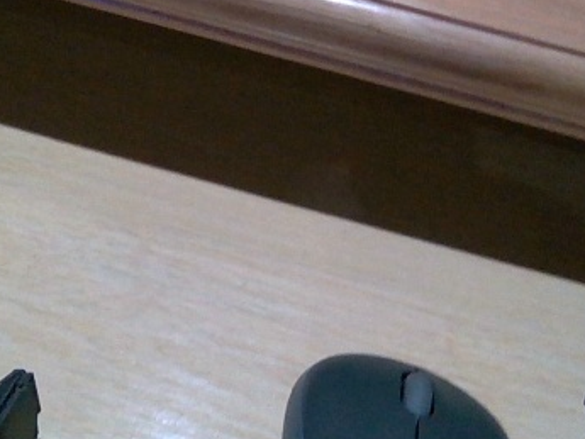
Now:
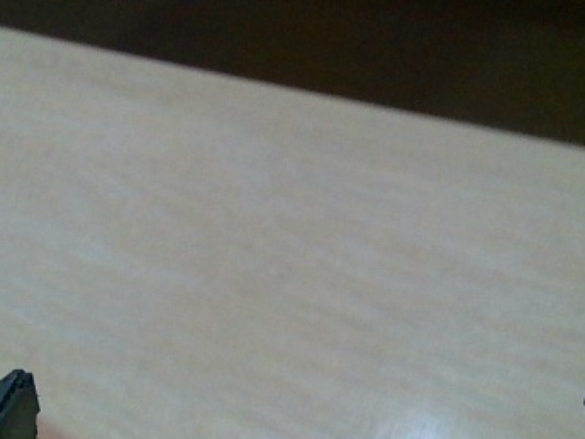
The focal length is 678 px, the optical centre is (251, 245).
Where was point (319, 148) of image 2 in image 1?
[187, 245]
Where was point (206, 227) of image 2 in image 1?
[64, 359]
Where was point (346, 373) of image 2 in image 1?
out of view
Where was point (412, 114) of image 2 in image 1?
[283, 202]
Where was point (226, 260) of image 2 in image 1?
[99, 405]
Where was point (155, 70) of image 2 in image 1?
out of view
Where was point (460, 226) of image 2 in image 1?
[359, 346]
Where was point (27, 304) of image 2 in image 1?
out of view
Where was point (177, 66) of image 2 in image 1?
out of view
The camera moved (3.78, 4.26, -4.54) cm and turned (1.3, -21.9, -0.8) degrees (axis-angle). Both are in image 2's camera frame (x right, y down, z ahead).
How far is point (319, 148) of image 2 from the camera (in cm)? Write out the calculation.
Match in image 1: (187, 245)
Lens distortion: small
Without the rotation = (187, 245) rotated by (-1.3, 21.9, 0.8) degrees = (452, 262)
Parallax in x = 452 - 319 = 133 px
Pixels from centre = 452 - 251 = 201 px
Depth = (focal length * move right - pixels from centre * move ahead) / parallax = (678 * 3.78 - 201 * (-4.54)) / 133 = (2562.84 - (-912.54)) / 133 = 3475.38 / 133 = 26.1 cm
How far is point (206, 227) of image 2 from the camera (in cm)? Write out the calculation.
Match in image 1: (64, 359)
Lens distortion: small
Without the rotation = (64, 359) rotated by (-1.3, 21.9, 0.8) degrees = (326, 371)
Parallax in y = 371 - 227 = 144 px
Pixels from centre = 371 - 245 = 126 px
Depth = (focal length * move down - pixels from centre * move ahead) / parallax = (678 * 4.26 - 126 * (-4.54)) / 144 = (2888.28 - (-572.04)) / 144 = 3460.32 / 144 = 24.0 cm
